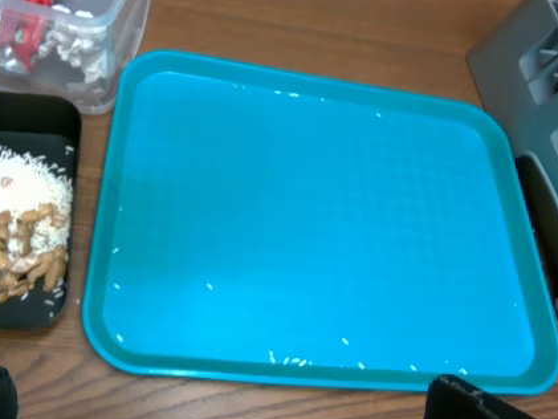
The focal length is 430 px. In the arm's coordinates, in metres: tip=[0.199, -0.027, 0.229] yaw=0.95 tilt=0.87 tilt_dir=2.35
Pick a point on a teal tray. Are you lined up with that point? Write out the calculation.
Teal tray: pixel (314, 259)
Going straight down, the gripper lands at: (153, 409)
Gap right in the picture ≈ 0.133 m
Gap up in the picture ≈ 0.126 m
Picture right, in the arm's axes = (cos(yaw), sin(yaw)) = (cos(0.95), sin(0.95)) = (0.582, 0.813)
Picture up, in the arm's axes = (-sin(yaw), cos(yaw)) = (-0.813, 0.582)
Move = gap right * picture right + gap up * picture up = 0.133 * (0.582, 0.813) + 0.126 * (-0.813, 0.582) = (-0.025, 0.181) m
New position = tip + move = (0.199, -0.027) + (-0.025, 0.181) = (0.174, 0.154) m
Distance to move = sqrt((-0.025)^2 + 0.181^2) = 0.183 m
Lined up (within 0.02 m)? 0.183 >= 0.02, so no
